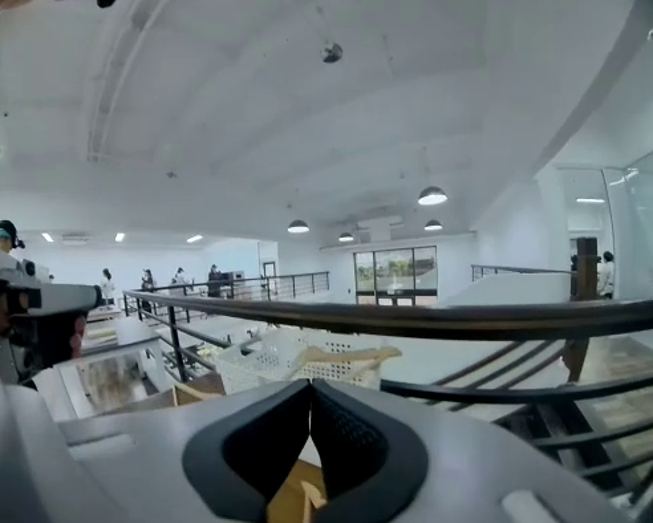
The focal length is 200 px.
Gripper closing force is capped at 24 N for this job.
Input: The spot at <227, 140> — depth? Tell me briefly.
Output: Roughly 3.13 meters.
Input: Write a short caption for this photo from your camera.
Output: Gripper by a railing in a bright white hall
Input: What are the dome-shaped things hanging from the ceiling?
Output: They are hanging pendant lamps.
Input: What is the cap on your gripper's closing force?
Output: 24 N
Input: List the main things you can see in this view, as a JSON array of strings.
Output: ["gripper jaws", "basket", "metal railing", "hanging lamps", "glass doors", "people", "wooden post"]
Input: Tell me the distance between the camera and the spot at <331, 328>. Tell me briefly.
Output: The camera is 0.56 meters from the spot at <331, 328>.
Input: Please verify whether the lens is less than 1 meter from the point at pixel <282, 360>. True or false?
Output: true
